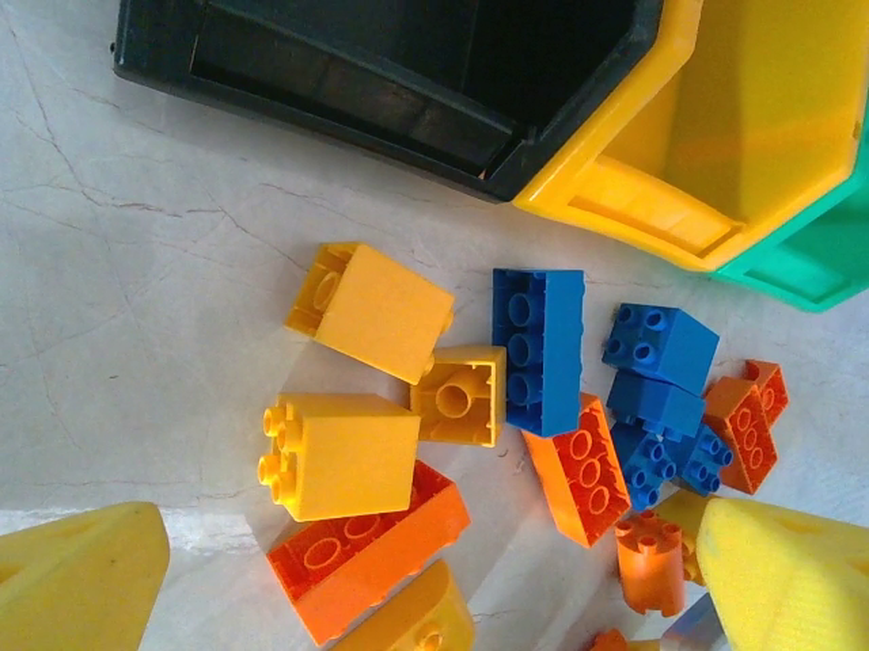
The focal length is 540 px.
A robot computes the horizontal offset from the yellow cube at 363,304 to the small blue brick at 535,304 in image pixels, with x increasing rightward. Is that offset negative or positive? Positive.
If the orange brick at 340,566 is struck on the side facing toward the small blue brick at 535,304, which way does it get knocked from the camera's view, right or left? Left.
